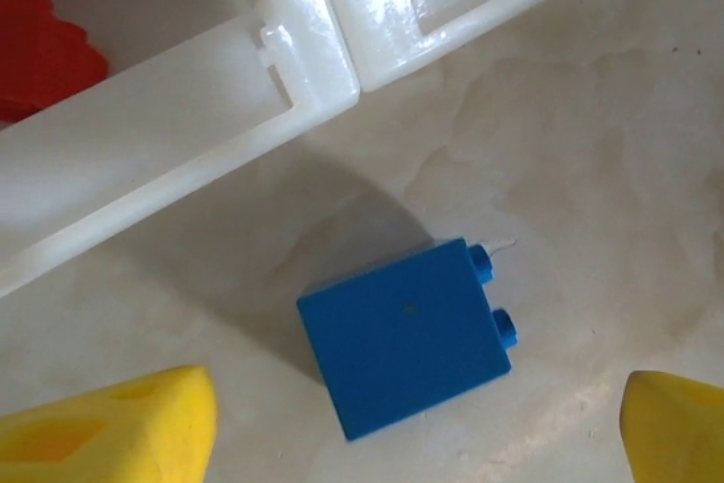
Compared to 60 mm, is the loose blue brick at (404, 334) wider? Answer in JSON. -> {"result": false}
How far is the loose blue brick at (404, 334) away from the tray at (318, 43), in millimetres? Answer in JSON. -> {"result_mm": 62}
